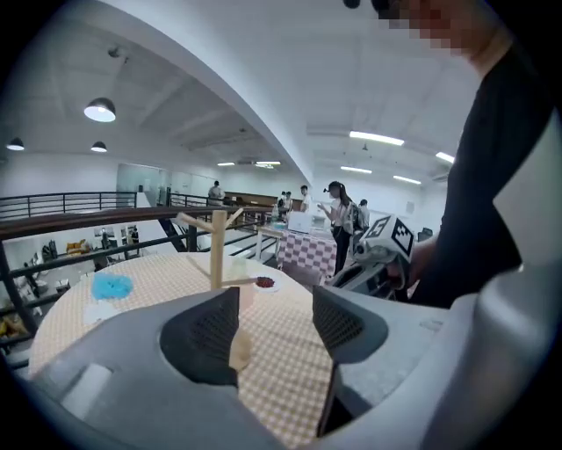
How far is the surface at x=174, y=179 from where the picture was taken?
about 17.0 feet
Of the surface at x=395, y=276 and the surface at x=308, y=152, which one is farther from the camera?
the surface at x=308, y=152
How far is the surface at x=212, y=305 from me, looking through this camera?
about 0.2 feet
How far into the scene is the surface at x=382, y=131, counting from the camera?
about 9.0 feet
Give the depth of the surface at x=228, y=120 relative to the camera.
about 11.3 feet
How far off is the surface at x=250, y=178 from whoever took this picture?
about 21.4 feet
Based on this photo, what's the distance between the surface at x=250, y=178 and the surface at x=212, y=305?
about 22.9 feet
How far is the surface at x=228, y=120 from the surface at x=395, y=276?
about 16.2 feet
